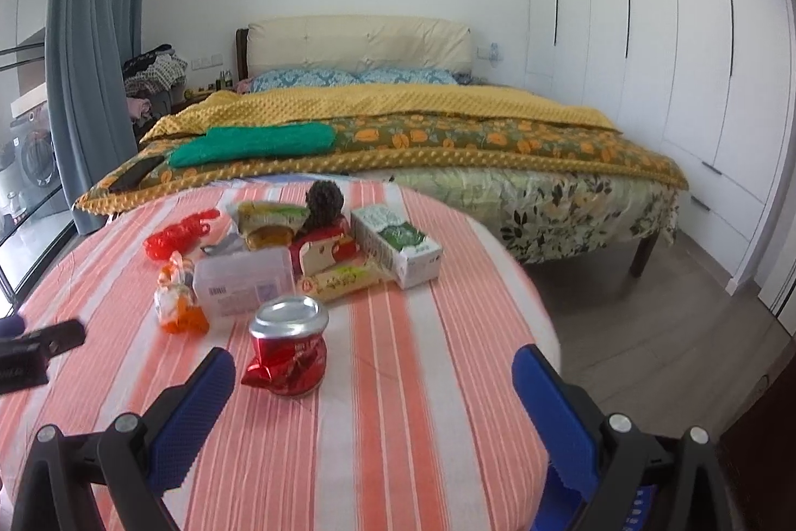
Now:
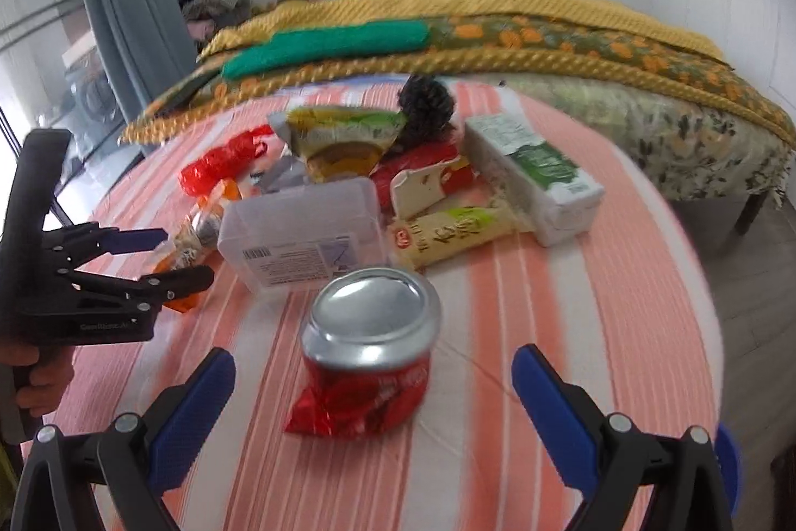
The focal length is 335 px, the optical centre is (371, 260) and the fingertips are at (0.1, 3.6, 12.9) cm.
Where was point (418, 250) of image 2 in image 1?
[317, 292]
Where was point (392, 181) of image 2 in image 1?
[300, 250]
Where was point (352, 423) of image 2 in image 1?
[280, 374]
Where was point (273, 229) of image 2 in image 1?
[227, 275]
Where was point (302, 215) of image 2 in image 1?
[245, 268]
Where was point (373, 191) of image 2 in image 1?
[289, 255]
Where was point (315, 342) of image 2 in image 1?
[258, 327]
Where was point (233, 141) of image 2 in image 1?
[186, 221]
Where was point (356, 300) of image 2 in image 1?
[280, 310]
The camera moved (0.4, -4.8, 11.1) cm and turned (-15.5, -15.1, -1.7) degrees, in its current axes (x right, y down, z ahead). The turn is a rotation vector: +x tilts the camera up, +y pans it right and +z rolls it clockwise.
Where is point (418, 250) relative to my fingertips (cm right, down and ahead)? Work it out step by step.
Same point in image 1: (317, 292)
Lens distortion: small
With the camera's turn undone = (317, 292) rotated by (15.5, 15.1, 1.7) degrees = (407, 200)
Disparity in y = 200 − 250 = -50 px
Pixels from centre = 200 − 260 = -60 px
Depth = (focal length × move down − pixels from centre × move ahead) / disparity = (335 × (-4.8) − (-60) × 11.1) / (-50) = (-1608 − (-666)) / (-50) = -942 / (-50) = 18.8 cm
Right of the camera = (x − centre x) × depth / focal length = (418 − 371) × 18.8 / 335 = 2.6 cm
Down from the camera = (y − centre y) × depth / focal length = (250 − 260) × 18.8 / 335 = -0.6 cm
Offset = (right, down, depth) − fingertips = (2.6, -0.6, 18.8) − (0.1, 3.6, 12.9) = (2.5, -4.2, 5.9) cm
Between the fingers? no
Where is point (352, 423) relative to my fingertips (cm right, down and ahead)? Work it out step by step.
Same point in image 1: (280, 374)
Lens distortion: small
With the camera's turn undone = (280, 374) rotated by (15.5, 15.1, 1.7) degrees = (371, 275)
Disparity in y = 275 − 423 = -148 px
Pixels from centre = 275 − 260 = 15 px
Depth = (focal length × move down − pixels from centre × move ahead) / disparity = (335 × (-4.8) − 15 × 11.1) / (-148) = (-1608 − 166.5) / (-148) = -1774.5 / (-148) = 12.0 cm
Right of the camera ≈ -0.8 cm
Down from the camera ≈ 6.3 cm
Offset = (right, down, depth) − fingertips = (-0.8, 6.3, 12.0) − (0.1, 3.6, 12.9) = (-0.9, 2.7, -0.9) cm
Between the fingers? no
